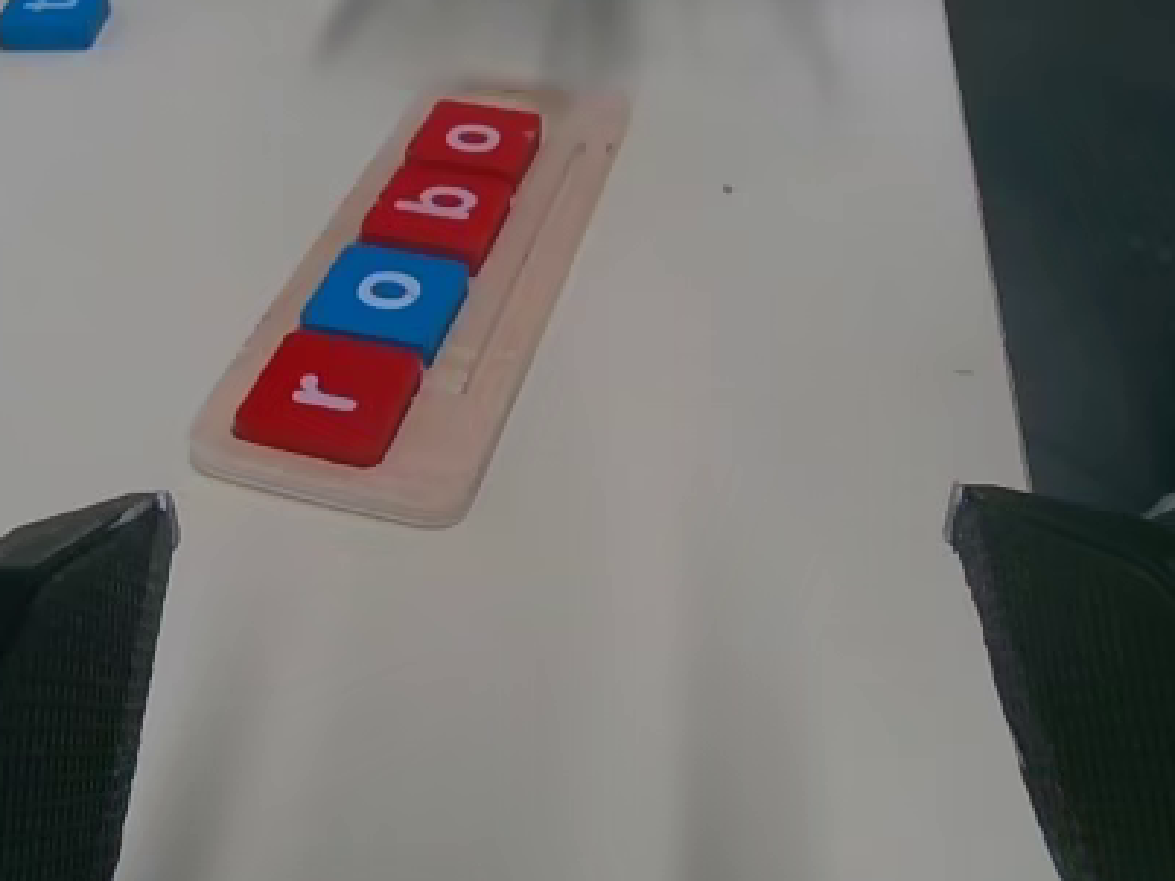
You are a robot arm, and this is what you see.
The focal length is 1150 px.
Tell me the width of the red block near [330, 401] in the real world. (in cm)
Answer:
3.5 cm.
